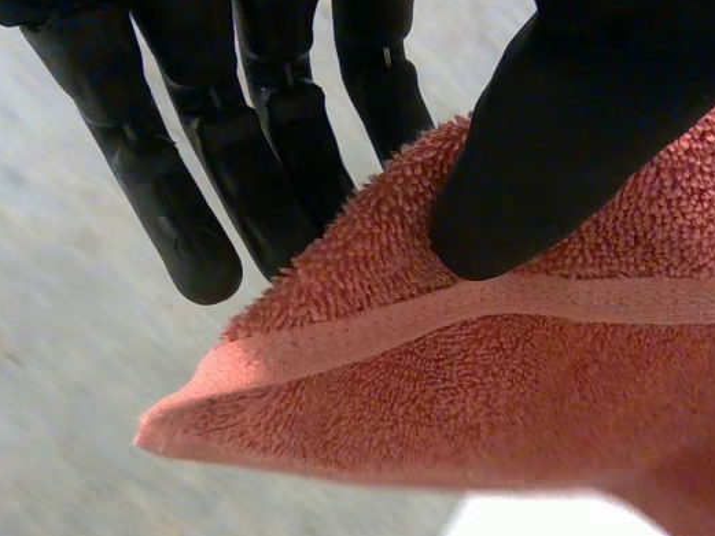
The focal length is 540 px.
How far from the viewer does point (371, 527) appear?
0.452m

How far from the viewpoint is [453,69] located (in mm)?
592

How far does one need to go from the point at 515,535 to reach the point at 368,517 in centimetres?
15.9

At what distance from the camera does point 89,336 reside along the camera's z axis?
43.6 cm

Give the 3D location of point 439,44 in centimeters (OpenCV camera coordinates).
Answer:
(9.0, -24.4, 59.6)

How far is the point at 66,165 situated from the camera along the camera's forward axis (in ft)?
1.531

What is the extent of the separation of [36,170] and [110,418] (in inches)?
8.75

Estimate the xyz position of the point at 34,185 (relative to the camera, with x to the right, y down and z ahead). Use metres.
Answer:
(-0.275, -0.070, 0.455)

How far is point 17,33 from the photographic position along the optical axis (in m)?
0.486

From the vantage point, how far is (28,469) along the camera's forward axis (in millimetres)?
401

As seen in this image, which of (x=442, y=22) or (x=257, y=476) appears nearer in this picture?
(x=257, y=476)

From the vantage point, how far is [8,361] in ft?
1.367

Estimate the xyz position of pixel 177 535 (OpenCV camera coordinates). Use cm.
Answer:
(-14.2, 21.2, 41.5)

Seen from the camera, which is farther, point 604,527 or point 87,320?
point 87,320

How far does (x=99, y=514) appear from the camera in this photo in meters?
0.405

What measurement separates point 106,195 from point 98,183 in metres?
0.013

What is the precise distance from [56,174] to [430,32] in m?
0.406

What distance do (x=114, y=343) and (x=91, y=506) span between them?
12.8 cm

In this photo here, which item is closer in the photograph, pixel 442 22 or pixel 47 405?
pixel 47 405

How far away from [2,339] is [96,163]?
16.7 centimetres

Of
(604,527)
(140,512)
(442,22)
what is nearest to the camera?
(604,527)

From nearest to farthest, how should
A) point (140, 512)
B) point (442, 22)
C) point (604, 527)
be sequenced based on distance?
1. point (604, 527)
2. point (140, 512)
3. point (442, 22)

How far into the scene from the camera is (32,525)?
393mm
